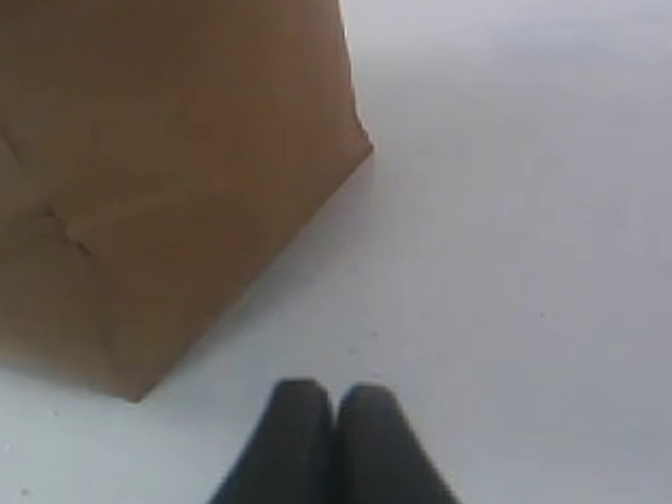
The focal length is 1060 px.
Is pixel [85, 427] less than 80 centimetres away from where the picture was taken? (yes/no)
yes
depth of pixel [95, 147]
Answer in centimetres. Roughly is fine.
29
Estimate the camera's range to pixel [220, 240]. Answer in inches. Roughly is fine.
14
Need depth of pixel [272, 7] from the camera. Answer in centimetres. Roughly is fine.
33
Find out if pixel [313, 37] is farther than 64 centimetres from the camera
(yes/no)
no
